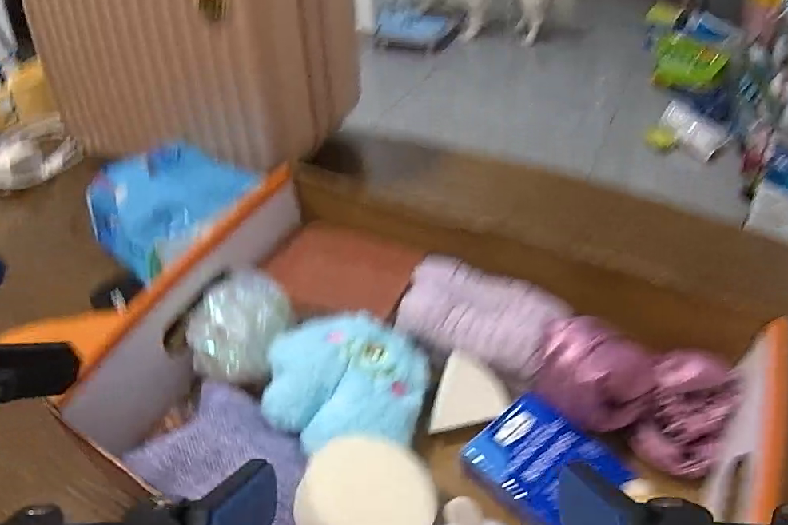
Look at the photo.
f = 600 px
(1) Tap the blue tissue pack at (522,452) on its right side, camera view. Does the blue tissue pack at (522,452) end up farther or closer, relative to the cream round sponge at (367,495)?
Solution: closer
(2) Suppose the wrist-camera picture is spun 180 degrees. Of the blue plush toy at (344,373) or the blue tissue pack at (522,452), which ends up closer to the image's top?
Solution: the blue tissue pack
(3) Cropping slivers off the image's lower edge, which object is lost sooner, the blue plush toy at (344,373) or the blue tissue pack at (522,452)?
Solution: the blue tissue pack
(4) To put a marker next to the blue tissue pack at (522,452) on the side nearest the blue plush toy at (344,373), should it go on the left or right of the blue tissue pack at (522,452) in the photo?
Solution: left
